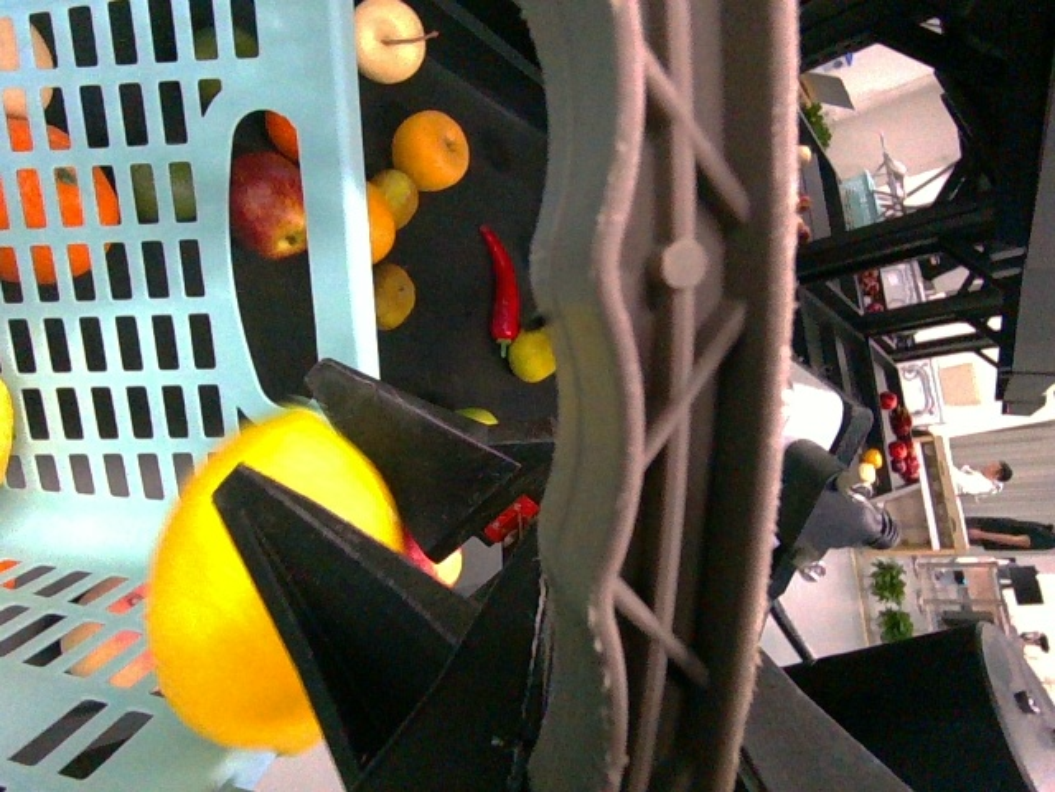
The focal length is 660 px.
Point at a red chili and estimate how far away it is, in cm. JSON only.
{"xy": [505, 286], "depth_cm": 79.4}
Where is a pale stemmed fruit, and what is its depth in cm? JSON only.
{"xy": [391, 35], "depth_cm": 63.1}
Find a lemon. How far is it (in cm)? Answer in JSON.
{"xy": [231, 594], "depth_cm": 13.4}
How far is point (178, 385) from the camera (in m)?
0.258
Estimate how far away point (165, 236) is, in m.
0.241
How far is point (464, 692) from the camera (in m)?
0.067
